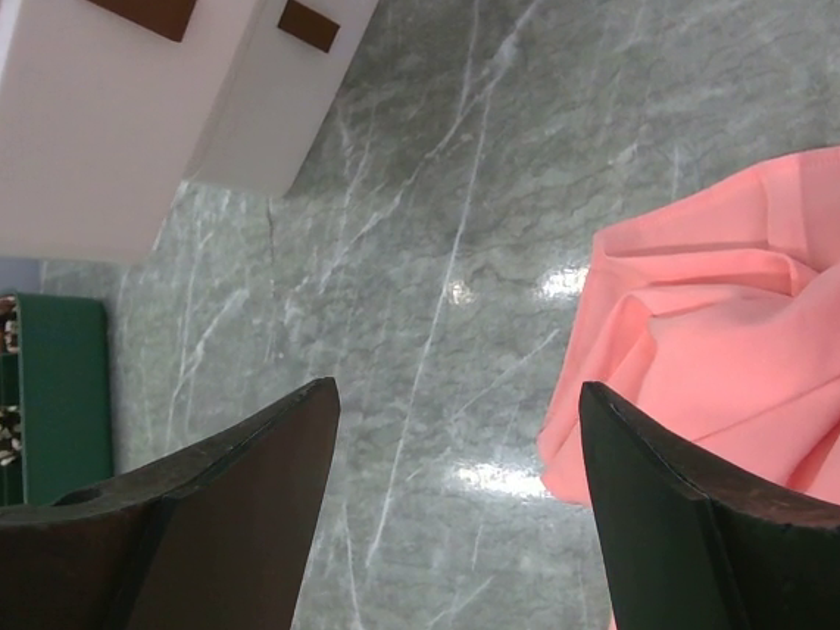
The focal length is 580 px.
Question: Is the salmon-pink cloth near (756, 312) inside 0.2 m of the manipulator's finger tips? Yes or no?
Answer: yes

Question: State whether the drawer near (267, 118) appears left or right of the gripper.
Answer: left

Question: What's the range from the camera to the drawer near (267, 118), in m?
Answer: about 0.404 m

